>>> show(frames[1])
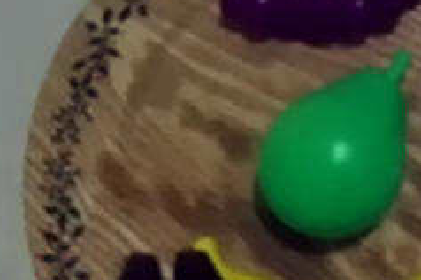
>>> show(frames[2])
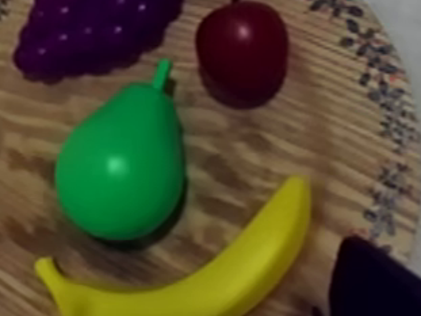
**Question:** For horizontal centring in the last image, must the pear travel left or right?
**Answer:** Right.

